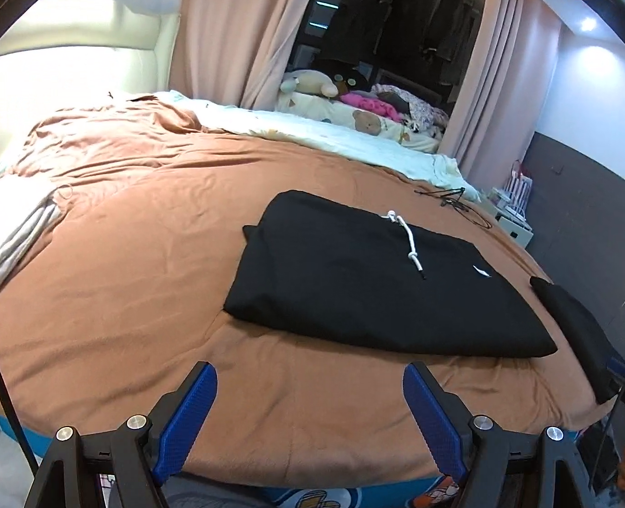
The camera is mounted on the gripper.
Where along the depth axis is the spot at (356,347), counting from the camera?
~11 inches
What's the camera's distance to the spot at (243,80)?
~55 inches
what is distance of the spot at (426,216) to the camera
~30 inches
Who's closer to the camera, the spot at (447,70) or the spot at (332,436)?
the spot at (332,436)
